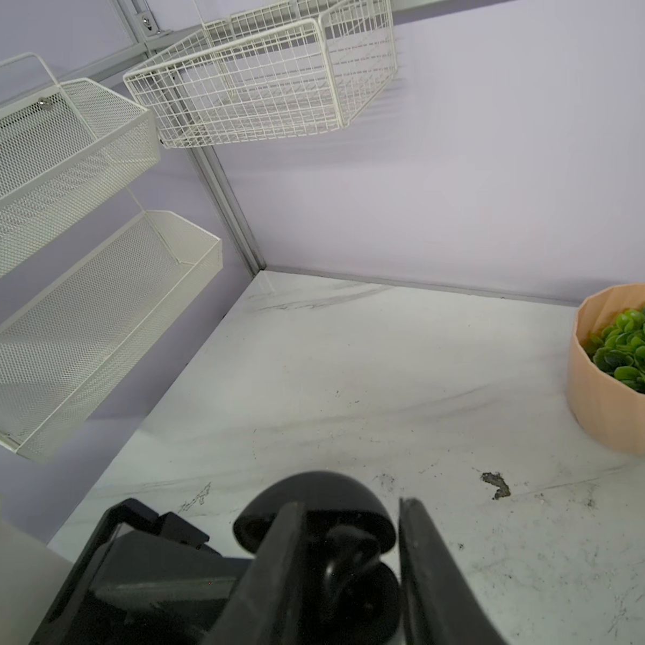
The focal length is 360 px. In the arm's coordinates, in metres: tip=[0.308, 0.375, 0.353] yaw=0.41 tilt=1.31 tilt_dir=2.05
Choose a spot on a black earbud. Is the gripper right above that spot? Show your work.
Black earbud: at (344, 563)
Going straight down, the gripper lands at: (350, 526)
Offset right in the picture: about -0.002 m
Offset up in the picture: about -0.008 m
Picture right, in the arm's axes = (cos(yaw), sin(yaw)) = (cos(0.41), sin(0.41)) = (0.917, 0.399)
Picture up, in the arm's axes = (-sin(yaw), cos(yaw)) = (-0.399, 0.917)
Move = offset right * picture right + offset up * picture up = -0.002 * (0.917, 0.399) + (-0.008) * (-0.399, 0.917) = (0.001, -0.008) m
New position = tip + move = (0.308, 0.375) + (0.001, -0.008) = (0.309, 0.367) m
Length of the move = sqrt(0.001^2 + (-0.008)^2) = 0.008 m
Lined up (within 0.02 m)? 0.008 < 0.02, so yes
